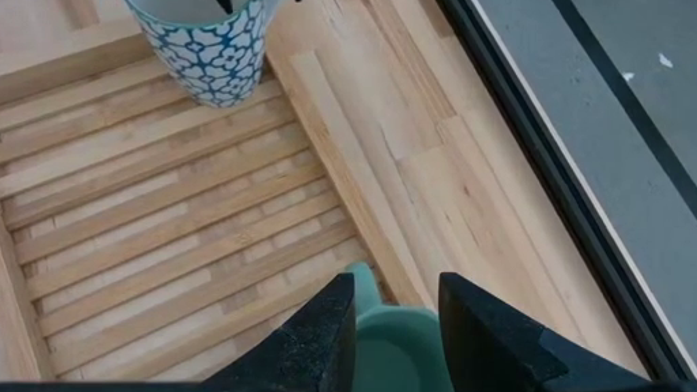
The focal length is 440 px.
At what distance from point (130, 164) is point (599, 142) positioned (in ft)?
4.698

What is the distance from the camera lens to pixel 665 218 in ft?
4.300

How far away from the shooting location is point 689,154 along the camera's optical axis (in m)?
1.400

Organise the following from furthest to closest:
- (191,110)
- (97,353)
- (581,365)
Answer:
1. (191,110)
2. (97,353)
3. (581,365)

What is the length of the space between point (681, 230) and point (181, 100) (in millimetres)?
1498

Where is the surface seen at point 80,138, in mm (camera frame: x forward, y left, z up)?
(345, 206, 44)

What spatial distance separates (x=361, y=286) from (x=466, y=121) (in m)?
0.208

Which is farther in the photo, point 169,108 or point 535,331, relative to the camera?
point 169,108

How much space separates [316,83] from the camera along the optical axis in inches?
15.16

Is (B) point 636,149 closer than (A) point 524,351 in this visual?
No

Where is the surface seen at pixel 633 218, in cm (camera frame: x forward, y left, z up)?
(130.1, -86.7, -6.8)

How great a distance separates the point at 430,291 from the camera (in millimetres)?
330

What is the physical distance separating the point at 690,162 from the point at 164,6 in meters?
1.650

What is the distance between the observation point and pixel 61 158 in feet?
1.103

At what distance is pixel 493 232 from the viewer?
35.2 centimetres

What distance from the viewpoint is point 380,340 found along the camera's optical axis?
29.7 cm

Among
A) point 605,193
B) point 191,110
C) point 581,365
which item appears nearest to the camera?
point 581,365

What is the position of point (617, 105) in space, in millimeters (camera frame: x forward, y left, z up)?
(1442, -894, 301)

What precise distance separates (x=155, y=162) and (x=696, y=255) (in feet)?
5.028

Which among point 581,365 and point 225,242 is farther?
point 225,242

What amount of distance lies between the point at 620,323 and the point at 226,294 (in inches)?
11.92

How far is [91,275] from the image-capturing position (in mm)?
309

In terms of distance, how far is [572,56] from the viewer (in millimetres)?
1496
